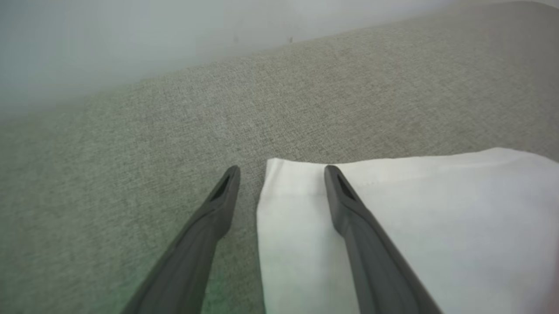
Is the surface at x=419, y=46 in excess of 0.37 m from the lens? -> No
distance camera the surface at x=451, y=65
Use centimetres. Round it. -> Somewhere near 17 cm.
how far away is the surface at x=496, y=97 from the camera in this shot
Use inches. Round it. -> 6 in, roughly.
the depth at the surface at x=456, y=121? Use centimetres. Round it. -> 13 cm, roughly.
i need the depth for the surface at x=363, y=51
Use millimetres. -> About 177 mm.
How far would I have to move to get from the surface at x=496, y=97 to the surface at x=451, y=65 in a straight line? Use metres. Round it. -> 0.04 m
